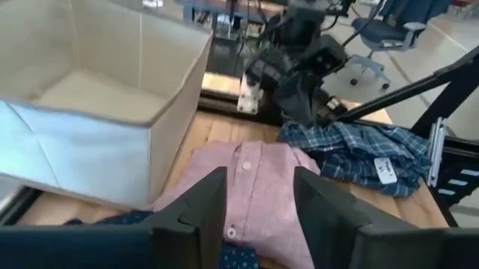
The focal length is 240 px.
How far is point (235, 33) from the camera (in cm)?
248.2
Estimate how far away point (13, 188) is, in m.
0.376
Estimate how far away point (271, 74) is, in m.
0.363
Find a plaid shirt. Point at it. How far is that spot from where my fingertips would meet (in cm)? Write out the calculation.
Where the fingertips would meet: at (263, 179), depth ~ 11.0 cm
Plaid shirt: at (345, 146), depth ~ 46.4 cm
Ahead = object depth - fingertip depth = 46.4 - 11.0 = 35.4 cm
Right of the fingertips ~ 19.0 cm
Down from the fingertips ~ -0.1 cm
Total distance = sqrt(ahead**2 + right**2 + down**2) = sqrt(35.4**2 + 19.0**2 + (-0.1)**2) = 40.2 cm
